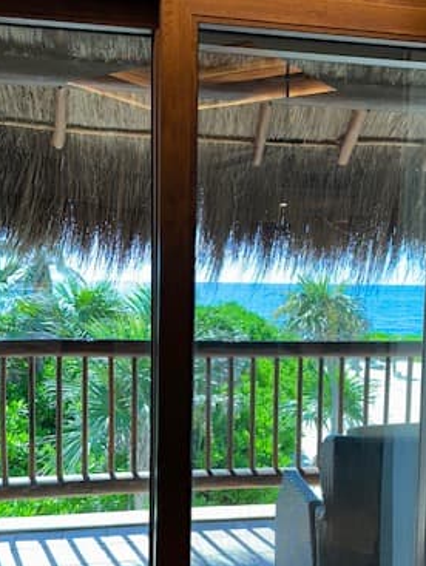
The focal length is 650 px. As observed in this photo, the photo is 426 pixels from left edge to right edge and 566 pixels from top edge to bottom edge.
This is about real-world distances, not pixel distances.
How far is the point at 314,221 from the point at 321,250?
3.2 inches

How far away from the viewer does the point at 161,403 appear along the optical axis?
62.0 inches

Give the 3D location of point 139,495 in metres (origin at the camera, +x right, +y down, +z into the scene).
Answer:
(-0.20, 0.57, 1.70)

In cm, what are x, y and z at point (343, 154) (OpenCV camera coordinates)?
(35, -34, 177)

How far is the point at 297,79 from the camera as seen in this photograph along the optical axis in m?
1.74

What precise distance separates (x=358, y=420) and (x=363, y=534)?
1.09 feet

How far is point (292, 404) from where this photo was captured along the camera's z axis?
1.78 meters

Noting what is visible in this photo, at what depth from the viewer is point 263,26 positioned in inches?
63.7

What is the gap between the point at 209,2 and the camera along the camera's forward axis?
158cm

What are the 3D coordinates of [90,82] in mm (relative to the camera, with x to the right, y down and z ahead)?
(-302, -492, 1681)

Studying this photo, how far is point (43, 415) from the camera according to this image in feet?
5.64

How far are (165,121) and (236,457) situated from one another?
2.89 feet

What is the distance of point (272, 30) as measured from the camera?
1.63 m

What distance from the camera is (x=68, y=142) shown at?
167cm

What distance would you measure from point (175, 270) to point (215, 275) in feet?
0.50

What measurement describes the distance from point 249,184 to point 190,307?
371mm

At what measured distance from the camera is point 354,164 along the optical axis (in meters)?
1.78

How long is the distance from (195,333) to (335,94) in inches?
28.8
